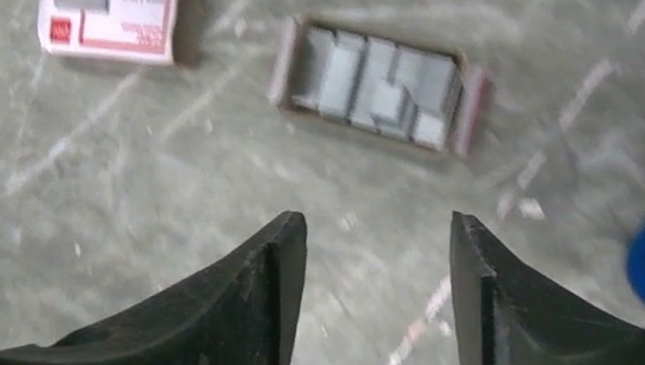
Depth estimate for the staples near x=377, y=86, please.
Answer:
Depth: 236 millimetres.
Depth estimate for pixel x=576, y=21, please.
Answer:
Depth: 219 millimetres.
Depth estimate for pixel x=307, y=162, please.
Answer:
Depth: 259 millimetres.
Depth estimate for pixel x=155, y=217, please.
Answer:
Depth: 285 millimetres.
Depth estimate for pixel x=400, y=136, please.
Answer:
Depth: 237 millimetres.
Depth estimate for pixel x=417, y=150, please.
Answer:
Depth: 243 millimetres.
